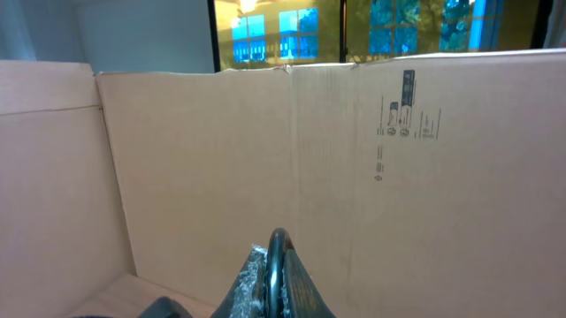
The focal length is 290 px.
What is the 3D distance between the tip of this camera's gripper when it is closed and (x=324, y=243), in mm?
646

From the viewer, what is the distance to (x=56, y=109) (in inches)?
35.11

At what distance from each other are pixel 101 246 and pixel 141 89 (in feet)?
1.99

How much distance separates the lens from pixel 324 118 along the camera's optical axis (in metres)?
0.63

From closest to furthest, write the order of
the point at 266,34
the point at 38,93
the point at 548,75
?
1. the point at 548,75
2. the point at 38,93
3. the point at 266,34

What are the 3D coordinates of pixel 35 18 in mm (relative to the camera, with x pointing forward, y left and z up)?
(3218, 2765, 1566)

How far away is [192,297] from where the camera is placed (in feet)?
3.23

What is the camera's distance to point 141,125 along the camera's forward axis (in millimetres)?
896

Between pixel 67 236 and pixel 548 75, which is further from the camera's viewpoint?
pixel 67 236

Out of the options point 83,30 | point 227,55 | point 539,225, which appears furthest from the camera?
point 83,30

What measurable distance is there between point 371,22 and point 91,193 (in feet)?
8.95

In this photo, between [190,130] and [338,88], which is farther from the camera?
[190,130]

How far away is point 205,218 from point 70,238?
1.614ft

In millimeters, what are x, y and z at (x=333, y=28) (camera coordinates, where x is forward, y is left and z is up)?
(2857, -532, 1287)

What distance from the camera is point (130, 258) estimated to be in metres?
1.14

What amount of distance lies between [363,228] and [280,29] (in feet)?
9.40

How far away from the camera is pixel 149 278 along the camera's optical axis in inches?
42.19

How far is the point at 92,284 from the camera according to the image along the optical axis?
3.350ft

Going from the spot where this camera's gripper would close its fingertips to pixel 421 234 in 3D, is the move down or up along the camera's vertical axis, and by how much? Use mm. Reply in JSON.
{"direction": "down", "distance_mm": 127}

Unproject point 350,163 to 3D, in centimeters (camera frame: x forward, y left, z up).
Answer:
(63.0, -15.3, -1.4)

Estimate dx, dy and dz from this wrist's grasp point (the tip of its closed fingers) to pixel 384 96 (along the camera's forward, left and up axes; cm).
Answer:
(47.3, -20.5, 15.5)

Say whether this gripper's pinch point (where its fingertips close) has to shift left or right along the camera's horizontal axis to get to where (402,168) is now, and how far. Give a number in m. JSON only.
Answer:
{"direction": "right", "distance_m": 0.250}

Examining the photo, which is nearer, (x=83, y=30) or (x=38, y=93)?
(x=38, y=93)

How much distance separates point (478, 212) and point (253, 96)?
0.53m

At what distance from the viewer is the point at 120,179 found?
39.51 inches

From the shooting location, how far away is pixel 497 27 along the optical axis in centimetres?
237.6

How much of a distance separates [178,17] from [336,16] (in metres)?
1.70
